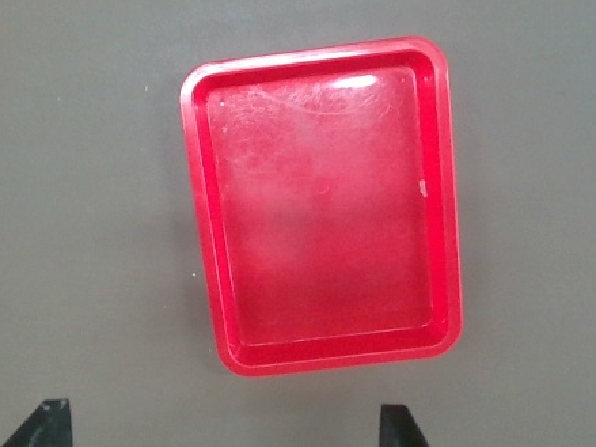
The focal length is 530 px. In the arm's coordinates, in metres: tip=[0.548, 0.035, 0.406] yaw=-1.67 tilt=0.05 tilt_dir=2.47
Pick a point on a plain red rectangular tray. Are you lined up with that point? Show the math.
Plain red rectangular tray: at (321, 147)
Going straight down, the gripper lands at: (262, 218)
Error right in the picture ≈ 0.063 m
Error up in the picture ≈ 0.075 m
Picture right, in the arm's axes = (cos(yaw), sin(yaw)) = (cos(-1.67), sin(-1.67)) = (-0.099, -0.995)
Picture up, in the arm's axes = (-sin(yaw), cos(yaw)) = (0.995, -0.099)
Move = error right * picture right + error up * picture up = 0.063 * (-0.099, -0.995) + 0.075 * (0.995, -0.099) = (0.068, -0.070) m
Target = tip + move = (0.548, 0.035) + (0.068, -0.070) = (0.616, -0.035) m
Distance to move = sqrt(0.068^2 + (-0.070)^2) = 0.098 m
Lined up (within 0.02 m)? 0.098 >= 0.02, so no
